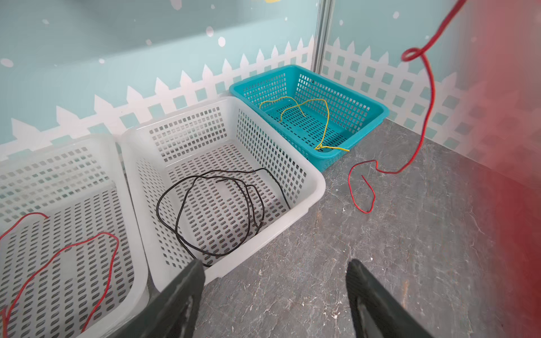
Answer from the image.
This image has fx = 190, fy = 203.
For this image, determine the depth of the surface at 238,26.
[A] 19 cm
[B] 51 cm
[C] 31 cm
B
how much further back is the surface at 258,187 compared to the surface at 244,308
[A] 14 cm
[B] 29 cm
A
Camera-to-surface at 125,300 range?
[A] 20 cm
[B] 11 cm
A
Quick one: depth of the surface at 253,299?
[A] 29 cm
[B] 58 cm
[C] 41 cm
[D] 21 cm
A
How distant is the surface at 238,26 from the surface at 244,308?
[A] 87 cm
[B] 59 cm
B
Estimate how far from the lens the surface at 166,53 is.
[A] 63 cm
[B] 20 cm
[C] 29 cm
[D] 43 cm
D
